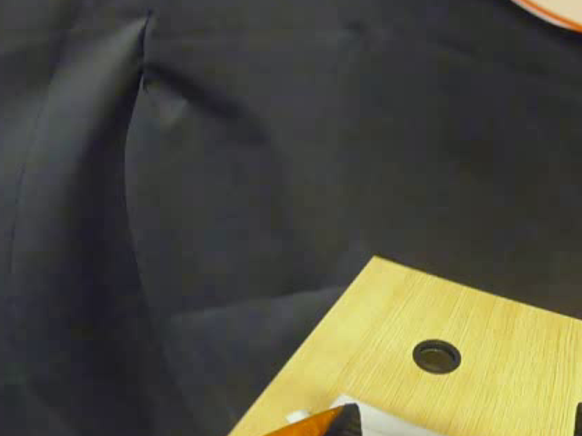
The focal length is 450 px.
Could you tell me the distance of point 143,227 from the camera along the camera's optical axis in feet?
1.921

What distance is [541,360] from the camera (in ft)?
1.444

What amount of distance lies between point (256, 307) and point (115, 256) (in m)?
0.218

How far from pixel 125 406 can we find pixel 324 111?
61.6cm

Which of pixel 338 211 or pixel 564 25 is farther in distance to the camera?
pixel 338 211

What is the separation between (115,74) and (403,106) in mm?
332

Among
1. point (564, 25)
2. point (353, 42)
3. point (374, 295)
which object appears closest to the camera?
point (564, 25)

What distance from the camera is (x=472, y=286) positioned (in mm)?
505

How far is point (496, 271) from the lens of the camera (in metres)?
0.471

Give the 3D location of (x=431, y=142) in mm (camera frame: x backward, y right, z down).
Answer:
(-419, 136, -86)

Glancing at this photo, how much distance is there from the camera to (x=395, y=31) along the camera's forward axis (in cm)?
37.5

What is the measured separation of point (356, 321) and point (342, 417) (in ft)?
1.356

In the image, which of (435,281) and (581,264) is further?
(435,281)

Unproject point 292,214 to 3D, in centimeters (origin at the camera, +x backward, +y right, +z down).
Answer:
(-55.6, 0.1, -0.5)

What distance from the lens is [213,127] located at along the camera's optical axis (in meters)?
0.516

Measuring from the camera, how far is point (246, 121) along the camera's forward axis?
0.498 meters

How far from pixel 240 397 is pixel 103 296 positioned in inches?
11.80

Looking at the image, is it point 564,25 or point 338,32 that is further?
point 338,32

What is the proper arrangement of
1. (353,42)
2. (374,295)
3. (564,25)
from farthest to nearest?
(374,295), (353,42), (564,25)

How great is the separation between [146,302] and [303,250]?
261mm

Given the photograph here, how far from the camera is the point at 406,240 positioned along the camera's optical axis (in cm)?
50.7

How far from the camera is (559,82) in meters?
0.314

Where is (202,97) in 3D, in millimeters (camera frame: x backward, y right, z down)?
(-495, -112, -151)
